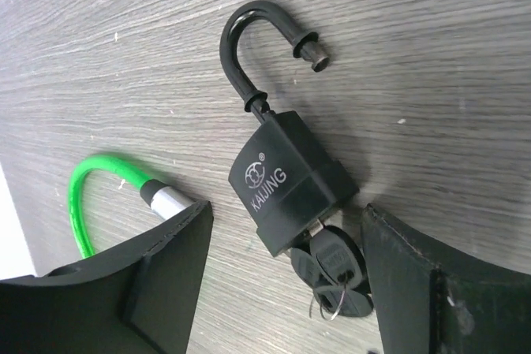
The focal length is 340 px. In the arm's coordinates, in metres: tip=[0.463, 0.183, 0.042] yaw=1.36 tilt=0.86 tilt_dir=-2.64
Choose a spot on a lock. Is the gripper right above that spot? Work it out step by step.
Lock: at (291, 184)
Spot straight below the gripper: (283, 210)
Gap right in the image ≈ 0.005 m
Gap up in the image ≈ 0.013 m
Image right, in the arm's axes = (cos(yaw), sin(yaw)) = (cos(1.36), sin(1.36)) = (0.209, 0.978)
Image up, in the arm's axes = (-sin(yaw), cos(yaw)) = (-0.978, 0.209)
Move = gap right × image right + gap up × image up = 0.005 × (0.209, 0.978) + 0.013 × (-0.978, 0.209) = (-0.012, 0.008) m
Target = tip + move = (0.463, 0.183) + (-0.012, 0.008) = (0.451, 0.191) m
Length of the move = √((-0.012)² + 0.008²) = 0.014 m
Lined up (within 0.02 m)? 0.014 < 0.02, so yes
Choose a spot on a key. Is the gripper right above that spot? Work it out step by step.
Key: at (335, 251)
Spot straight below the gripper: (283, 210)
Gap right in the image ≈ 0.023 m
Gap up in the image ≈ -0.016 m
Image right, in the arm's axes = (cos(yaw), sin(yaw)) = (cos(1.36), sin(1.36)) = (0.209, 0.978)
Image up, in the arm's axes = (-sin(yaw), cos(yaw)) = (-0.978, 0.209)
Move = gap right × image right + gap up × image up = 0.023 × (0.209, 0.978) + (-0.016) × (-0.978, 0.209) = (0.020, 0.019) m
Target = tip + move = (0.463, 0.183) + (0.020, 0.019) = (0.483, 0.202) m
Length of the move = √(0.020² + 0.019²) = 0.028 m
Lined up (within 0.02 m)? 0.028 ≥ 0.02, so no
